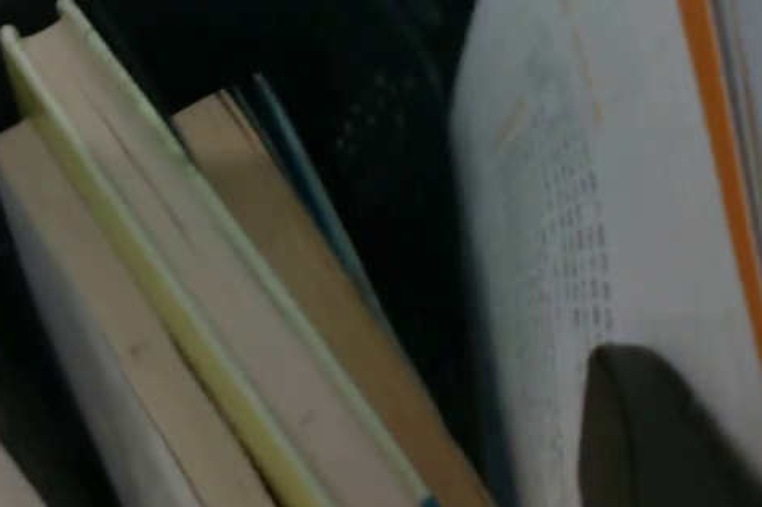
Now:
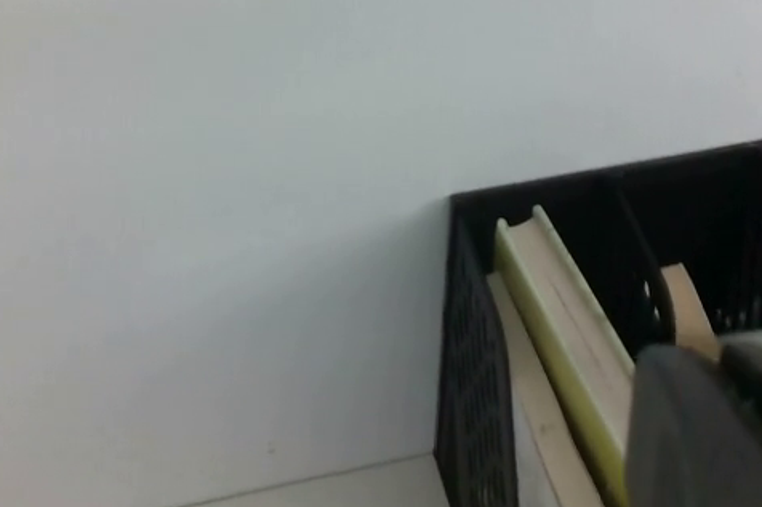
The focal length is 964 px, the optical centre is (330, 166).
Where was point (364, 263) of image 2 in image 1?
out of view
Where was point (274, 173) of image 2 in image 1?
out of view
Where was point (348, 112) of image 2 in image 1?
out of view
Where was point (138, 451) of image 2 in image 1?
out of view
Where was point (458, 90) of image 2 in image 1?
out of view
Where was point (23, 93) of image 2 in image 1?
out of view
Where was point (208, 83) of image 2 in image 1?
out of view
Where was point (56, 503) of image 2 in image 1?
out of view
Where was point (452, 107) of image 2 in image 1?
out of view
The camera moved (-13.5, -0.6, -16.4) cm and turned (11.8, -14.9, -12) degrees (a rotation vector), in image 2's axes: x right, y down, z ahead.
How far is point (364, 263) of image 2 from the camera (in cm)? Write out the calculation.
In image 1: out of view, so can't triangulate
Estimated depth ≈ 51.1 cm
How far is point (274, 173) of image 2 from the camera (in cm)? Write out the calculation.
In image 1: out of view, so can't triangulate
Estimated depth ≈ 45.0 cm
